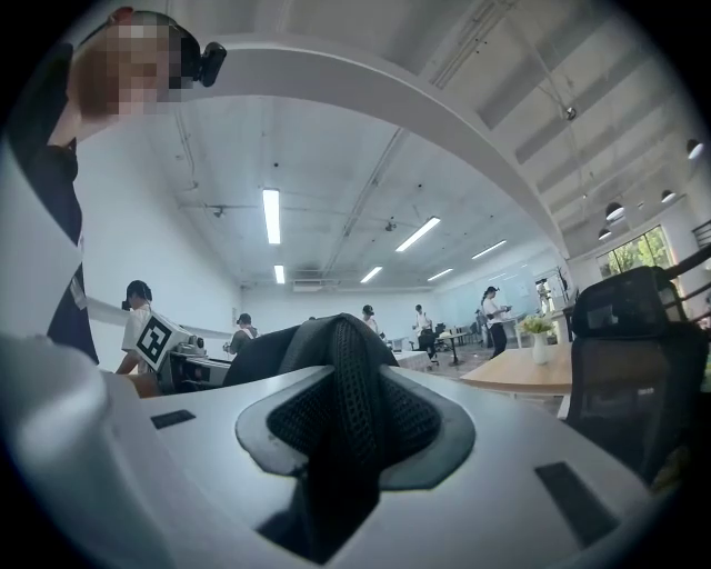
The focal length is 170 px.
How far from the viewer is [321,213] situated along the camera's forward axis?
3.203 meters

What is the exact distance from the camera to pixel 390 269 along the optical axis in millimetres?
6615

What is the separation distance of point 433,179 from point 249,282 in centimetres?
591.5

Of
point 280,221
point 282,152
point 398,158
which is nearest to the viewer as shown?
point 282,152

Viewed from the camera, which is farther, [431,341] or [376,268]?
[376,268]

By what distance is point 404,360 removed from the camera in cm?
215.9

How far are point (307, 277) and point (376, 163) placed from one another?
4.201 metres

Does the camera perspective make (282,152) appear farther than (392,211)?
No

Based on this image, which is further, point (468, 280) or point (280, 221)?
point (468, 280)

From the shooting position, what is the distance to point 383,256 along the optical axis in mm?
5664

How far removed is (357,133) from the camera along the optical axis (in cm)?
172.8

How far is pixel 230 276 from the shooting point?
4.225 meters

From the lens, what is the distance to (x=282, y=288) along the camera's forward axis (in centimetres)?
549.3

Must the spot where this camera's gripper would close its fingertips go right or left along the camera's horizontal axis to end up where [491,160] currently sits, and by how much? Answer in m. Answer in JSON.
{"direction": "right", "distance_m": 1.005}

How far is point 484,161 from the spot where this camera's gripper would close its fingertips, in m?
1.543

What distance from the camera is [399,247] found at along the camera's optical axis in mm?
3606

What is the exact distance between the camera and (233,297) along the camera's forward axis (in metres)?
4.439

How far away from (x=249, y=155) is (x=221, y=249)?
2522mm

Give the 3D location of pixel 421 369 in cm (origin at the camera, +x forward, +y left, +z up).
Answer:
(222.8, -97.7, -126.6)

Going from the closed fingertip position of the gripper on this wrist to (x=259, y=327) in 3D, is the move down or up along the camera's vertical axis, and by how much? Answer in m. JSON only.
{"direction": "down", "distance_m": 1.369}

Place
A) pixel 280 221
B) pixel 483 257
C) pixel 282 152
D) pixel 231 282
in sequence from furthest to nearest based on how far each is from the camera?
pixel 483 257 → pixel 231 282 → pixel 280 221 → pixel 282 152

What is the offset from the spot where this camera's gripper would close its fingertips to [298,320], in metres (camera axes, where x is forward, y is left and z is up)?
(5.243, 1.887, -1.172)

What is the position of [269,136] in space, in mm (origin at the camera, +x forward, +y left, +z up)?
(1512, 1043, 1795)

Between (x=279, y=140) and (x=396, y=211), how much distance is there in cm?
277.7

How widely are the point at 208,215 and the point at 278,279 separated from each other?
2.358 metres

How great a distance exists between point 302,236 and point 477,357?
212.88 inches

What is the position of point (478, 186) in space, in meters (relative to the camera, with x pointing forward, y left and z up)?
(2.905, -2.709, 2.155)
